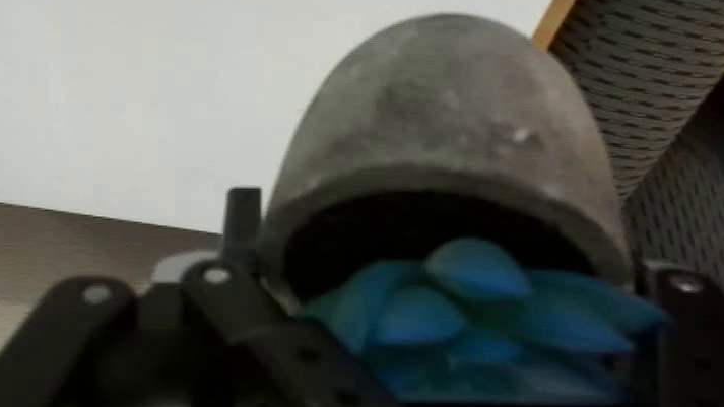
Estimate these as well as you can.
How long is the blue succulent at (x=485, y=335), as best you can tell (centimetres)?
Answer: About 4.9 cm.
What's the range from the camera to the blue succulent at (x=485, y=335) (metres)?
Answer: About 0.103 m.
